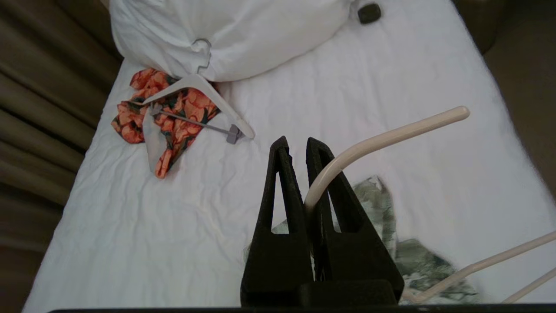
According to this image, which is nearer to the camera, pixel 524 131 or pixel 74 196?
pixel 74 196

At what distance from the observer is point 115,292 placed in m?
0.641

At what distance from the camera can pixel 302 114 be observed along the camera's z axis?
2.232 feet

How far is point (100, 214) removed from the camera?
0.783 m

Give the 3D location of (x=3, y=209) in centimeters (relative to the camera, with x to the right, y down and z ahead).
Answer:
(-121.9, 23.2, 120.9)

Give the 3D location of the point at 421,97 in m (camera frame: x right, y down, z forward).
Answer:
(0.302, -0.126, 0.582)

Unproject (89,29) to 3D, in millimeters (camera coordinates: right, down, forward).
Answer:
(-1102, -741, 1590)

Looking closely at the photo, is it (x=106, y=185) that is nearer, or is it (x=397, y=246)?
(x=397, y=246)

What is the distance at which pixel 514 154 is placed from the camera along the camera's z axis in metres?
0.476

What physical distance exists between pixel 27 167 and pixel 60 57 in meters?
0.618

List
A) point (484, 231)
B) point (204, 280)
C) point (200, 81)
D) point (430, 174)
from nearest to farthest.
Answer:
point (484, 231) < point (430, 174) < point (204, 280) < point (200, 81)

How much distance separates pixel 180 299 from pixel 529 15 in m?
1.776

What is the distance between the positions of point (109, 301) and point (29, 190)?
37.58 inches

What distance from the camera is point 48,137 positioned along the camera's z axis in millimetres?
1313

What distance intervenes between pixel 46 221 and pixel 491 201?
1745 millimetres

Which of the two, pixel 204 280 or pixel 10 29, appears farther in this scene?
pixel 10 29

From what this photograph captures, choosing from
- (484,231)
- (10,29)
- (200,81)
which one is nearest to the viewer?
(484,231)

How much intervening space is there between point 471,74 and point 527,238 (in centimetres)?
33.8

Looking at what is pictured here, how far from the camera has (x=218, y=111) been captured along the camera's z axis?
792mm

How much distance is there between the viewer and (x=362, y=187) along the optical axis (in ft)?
1.682

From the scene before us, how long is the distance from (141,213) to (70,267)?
24.8 cm

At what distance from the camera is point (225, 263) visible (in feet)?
1.879

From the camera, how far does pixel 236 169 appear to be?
0.679 meters
